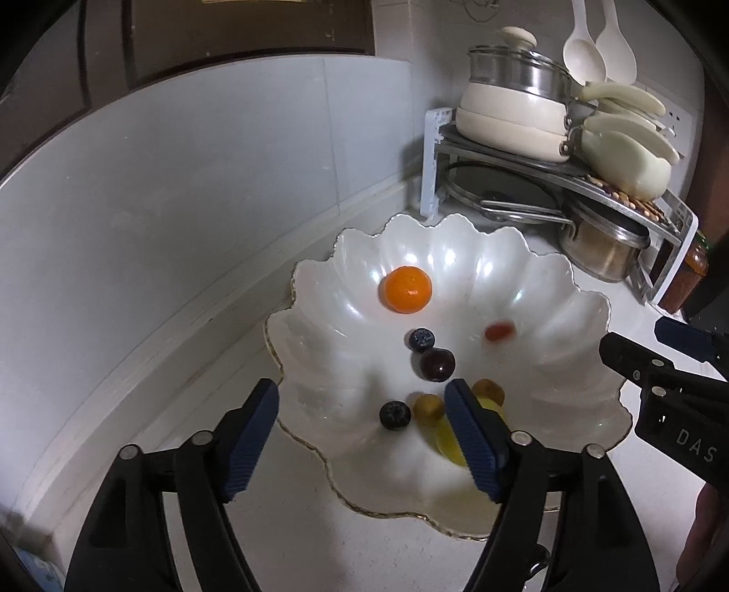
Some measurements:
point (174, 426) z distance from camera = 196 mm
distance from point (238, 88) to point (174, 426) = 294 mm
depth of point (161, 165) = 143 mm
